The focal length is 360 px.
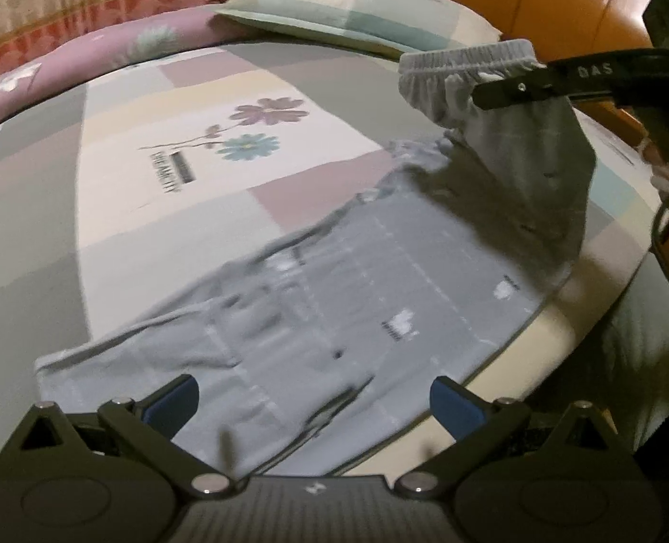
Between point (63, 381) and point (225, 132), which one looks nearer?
point (63, 381)

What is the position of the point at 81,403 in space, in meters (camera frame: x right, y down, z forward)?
(-0.155, 0.079, 0.167)

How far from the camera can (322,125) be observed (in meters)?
0.440

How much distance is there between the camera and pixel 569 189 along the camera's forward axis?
0.222 metres

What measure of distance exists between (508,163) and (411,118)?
10.60 inches

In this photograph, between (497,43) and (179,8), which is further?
(179,8)

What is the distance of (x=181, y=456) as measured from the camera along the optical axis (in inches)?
2.52

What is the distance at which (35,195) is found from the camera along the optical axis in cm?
31.8

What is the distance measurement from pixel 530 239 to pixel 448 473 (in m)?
0.318

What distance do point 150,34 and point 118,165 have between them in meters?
0.600

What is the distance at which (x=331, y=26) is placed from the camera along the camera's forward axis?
0.692 metres

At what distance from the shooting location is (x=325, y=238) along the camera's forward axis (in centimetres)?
28.5

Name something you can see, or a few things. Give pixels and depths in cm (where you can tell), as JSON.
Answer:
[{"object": "bed", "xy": [32, 269], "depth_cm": 24.4}, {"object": "wooden headboard", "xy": [558, 6]}, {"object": "checked pillow", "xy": [356, 12], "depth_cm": 65.7}, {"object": "purple rolled quilt", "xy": [32, 82]}]

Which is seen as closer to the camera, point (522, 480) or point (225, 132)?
point (522, 480)

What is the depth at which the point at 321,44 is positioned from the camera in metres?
0.751

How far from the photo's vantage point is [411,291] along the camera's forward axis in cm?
25.8

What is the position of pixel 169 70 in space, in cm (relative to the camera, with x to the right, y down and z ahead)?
(-34.4, -44.1, 61.6)

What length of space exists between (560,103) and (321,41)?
2.459 ft
